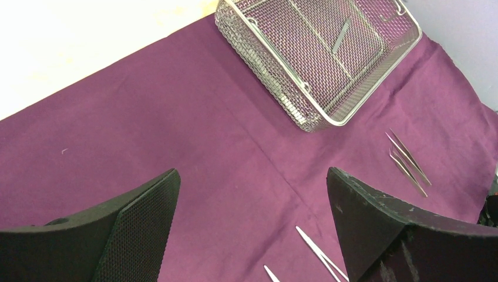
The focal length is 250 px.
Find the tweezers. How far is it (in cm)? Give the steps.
Position in the image: (398, 144)
Edge pixels: (395, 141), (430, 184)
Apparent span = √((430 − 395)² + (184 − 141)²) = 55 px
Actual span ≈ 11.0 cm
Depth = focal length × actual span ÷ apparent span = 250 × 11.0 ÷ 55 = 50.0 cm
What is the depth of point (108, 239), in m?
0.075
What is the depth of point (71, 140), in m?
0.272
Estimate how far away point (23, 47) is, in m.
0.278
